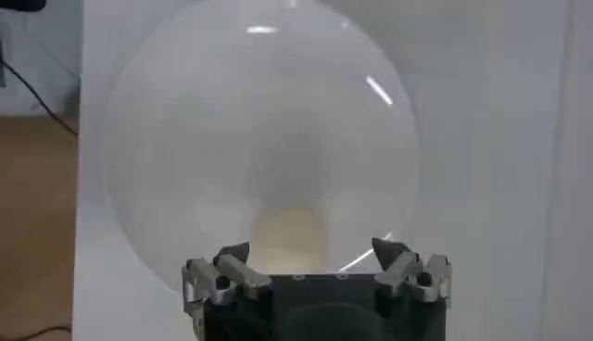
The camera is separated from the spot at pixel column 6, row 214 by 35in.
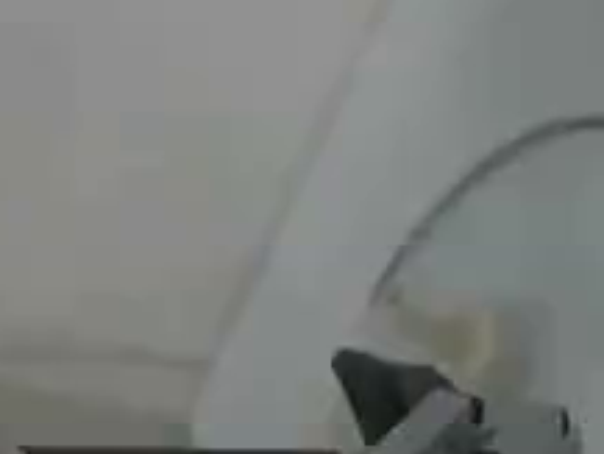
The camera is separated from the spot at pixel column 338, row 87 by 28in.
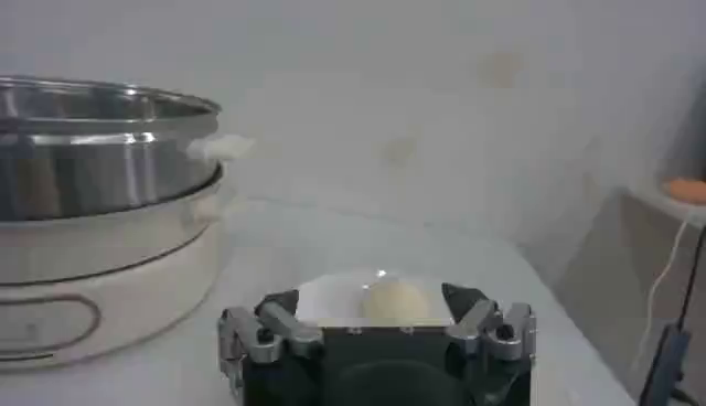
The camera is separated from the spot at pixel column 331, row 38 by 25in.
